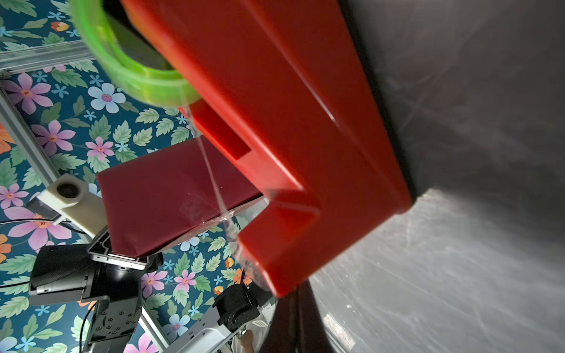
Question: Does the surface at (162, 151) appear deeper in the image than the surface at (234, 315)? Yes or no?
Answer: No.

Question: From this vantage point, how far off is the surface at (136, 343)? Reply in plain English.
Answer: The z-distance from the camera to the surface at (136, 343) is 660 millimetres.

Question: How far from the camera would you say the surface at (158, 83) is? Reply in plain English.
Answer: The distance between the camera and the surface at (158, 83) comes out to 64 millimetres.

